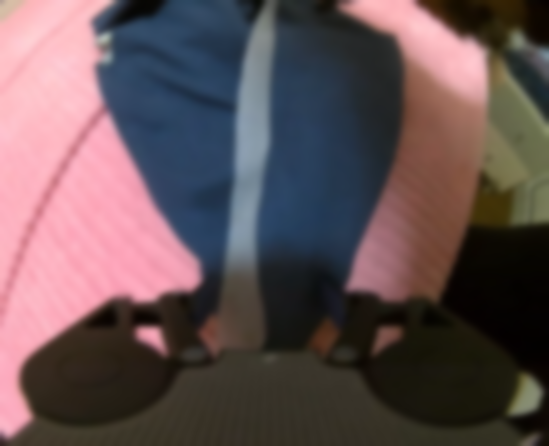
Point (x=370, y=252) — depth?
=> 19.9 centimeters
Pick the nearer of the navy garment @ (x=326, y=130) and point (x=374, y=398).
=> point (x=374, y=398)
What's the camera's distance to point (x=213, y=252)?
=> 18.1 centimeters
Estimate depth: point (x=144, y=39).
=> 19.3 centimeters
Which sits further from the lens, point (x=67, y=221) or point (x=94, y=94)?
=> point (x=94, y=94)
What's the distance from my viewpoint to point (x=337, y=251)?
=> 18.7 centimeters
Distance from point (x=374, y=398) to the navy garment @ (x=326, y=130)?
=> 18.9 centimeters
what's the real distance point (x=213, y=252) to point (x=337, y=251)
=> 9.2 centimeters
